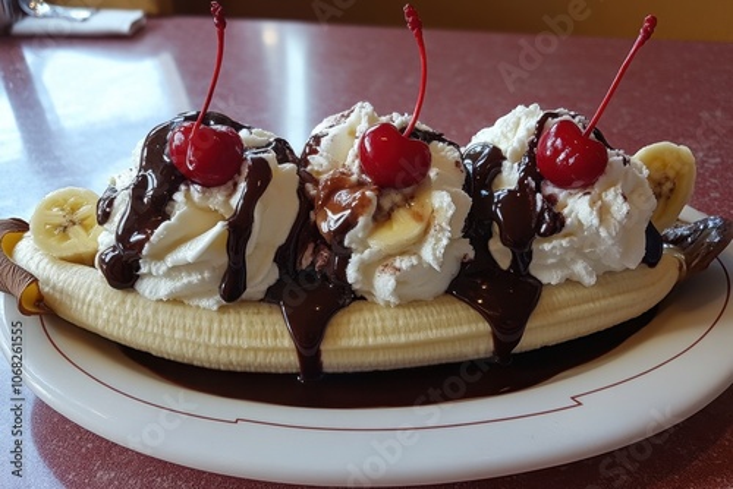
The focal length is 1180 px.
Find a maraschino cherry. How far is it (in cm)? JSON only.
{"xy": [393, 144], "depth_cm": 34.7}
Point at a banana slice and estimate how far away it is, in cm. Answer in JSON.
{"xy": [669, 179], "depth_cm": 39.9}
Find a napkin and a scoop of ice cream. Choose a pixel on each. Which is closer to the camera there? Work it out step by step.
Napkin: at (84, 27), depth ≈ 71.4 cm
Scoop of ice cream: at (387, 217), depth ≈ 35.0 cm
Depths: 35.0 < 71.4
Closer to the camera: scoop of ice cream
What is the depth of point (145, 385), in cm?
34.0
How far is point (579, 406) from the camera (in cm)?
33.1
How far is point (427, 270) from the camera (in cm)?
34.9
